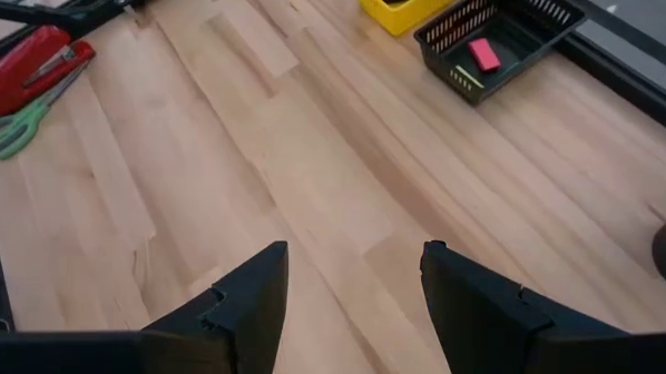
**Any idea how far pixel (242, 106) is from pixel (490, 164)? Measure in mm.**
320

**I want to know how far pixel (242, 106) is from the camera. Measure in mm.**
488

**quick q: pixel (462, 139) under 220 mm from the cam?**
No.

**Which is at less depth: pixel (236, 42) or pixel (497, 71)?**
pixel (497, 71)

**Distance from camera to pixel (490, 164): does it exceed 230 mm?**
Yes.

**Tell me how far into the scene pixel (58, 57) sits, measured from the camera. Measure in mm.**
547

**Depth reading at pixel (490, 174)? Measure in mm.**
399

